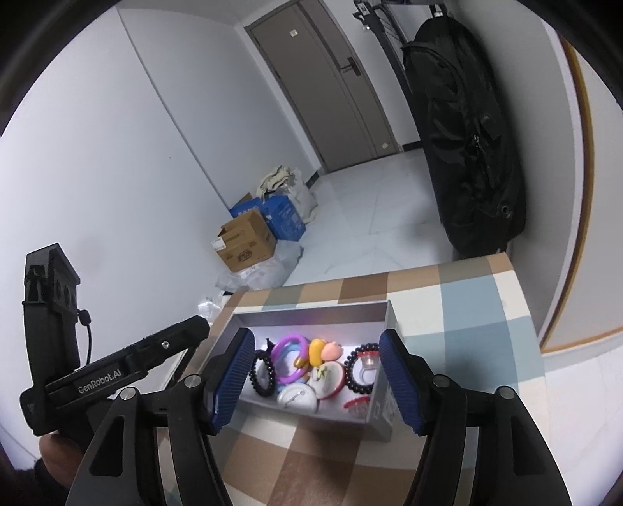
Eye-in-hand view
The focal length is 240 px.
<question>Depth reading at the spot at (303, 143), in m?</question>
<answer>2.30m</answer>
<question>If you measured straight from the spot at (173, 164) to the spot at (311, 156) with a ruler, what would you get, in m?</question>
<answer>1.67m</answer>
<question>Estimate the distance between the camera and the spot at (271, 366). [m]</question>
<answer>0.22m</answer>
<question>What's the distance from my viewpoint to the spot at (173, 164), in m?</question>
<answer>1.02m</answer>
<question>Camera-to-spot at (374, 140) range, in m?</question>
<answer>2.10m</answer>
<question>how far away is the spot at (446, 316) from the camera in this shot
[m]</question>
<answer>0.21m</answer>
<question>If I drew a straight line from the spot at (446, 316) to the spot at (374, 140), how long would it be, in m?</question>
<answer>2.36m</answer>
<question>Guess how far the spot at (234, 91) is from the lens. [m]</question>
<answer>1.45m</answer>
